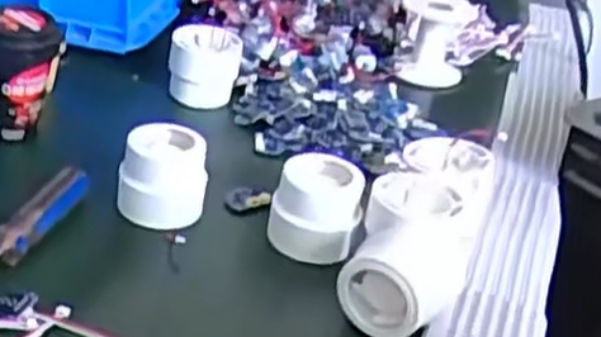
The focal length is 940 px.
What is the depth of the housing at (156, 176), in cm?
57.9
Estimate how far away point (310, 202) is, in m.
0.538
